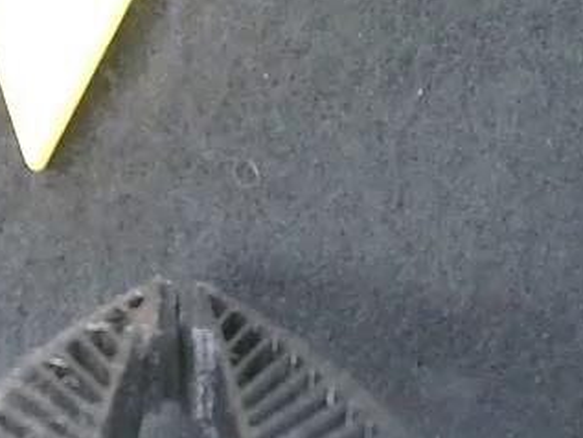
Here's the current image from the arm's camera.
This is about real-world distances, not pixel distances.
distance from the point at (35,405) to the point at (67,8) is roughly 6.4 cm
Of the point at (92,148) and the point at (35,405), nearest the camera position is the point at (35,405).
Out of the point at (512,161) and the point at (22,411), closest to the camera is the point at (22,411).
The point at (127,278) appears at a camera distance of 13.5 cm.
